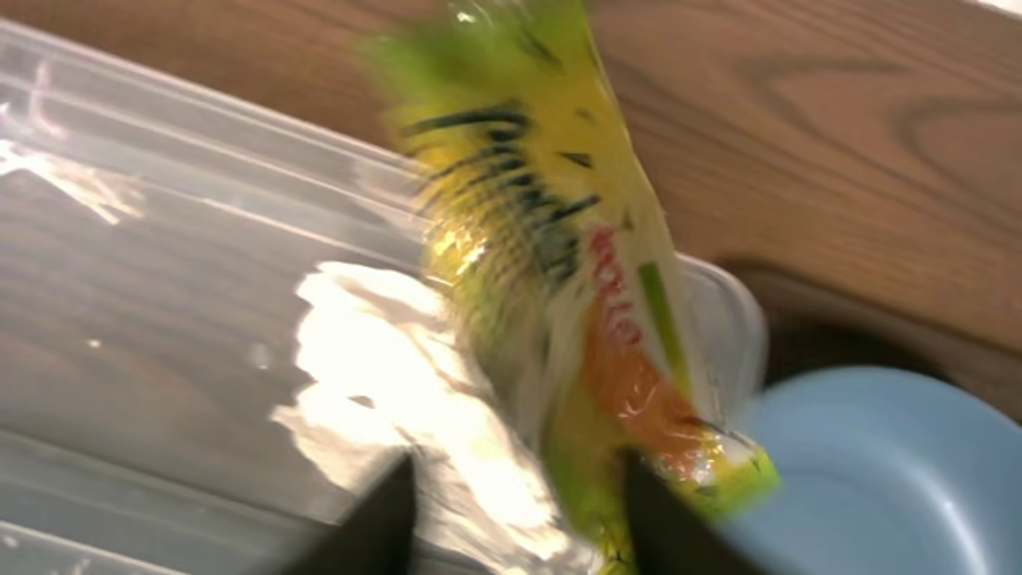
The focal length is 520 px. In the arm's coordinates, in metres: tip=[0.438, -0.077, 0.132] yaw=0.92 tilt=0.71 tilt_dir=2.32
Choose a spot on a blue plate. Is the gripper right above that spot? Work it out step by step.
Blue plate: pixel (896, 454)
Spot straight below the gripper: (466, 439)
Error right in the image ~ 0.191 m
Error up in the image ~ -0.004 m
Image right, in the arm's axes = (cos(yaw), sin(yaw)) = (cos(0.92), sin(0.92)) = (0.606, 0.796)
Image up, in the arm's axes = (-sin(yaw), cos(yaw)) = (-0.796, 0.606)
Move = error right * image right + error up * image up = 0.191 * (0.606, 0.796) + (-0.004) * (-0.796, 0.606) = (0.119, 0.150) m
Target = tip + move = (0.438, -0.077) + (0.119, 0.150) = (0.557, 0.073) m
Distance to move = sqrt(0.119**2 + 0.150**2) = 0.191 m
Lined up (within 0.02 m)? 0.191 >= 0.02, so no
